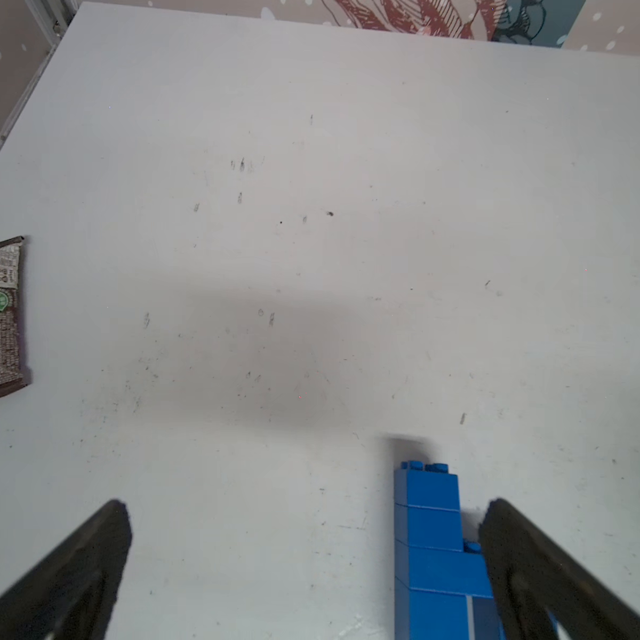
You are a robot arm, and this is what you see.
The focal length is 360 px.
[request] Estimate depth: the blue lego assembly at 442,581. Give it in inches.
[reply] 7.8
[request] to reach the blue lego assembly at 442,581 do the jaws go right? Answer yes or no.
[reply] yes
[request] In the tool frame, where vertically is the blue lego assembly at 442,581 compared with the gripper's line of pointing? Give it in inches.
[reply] down: 4.9
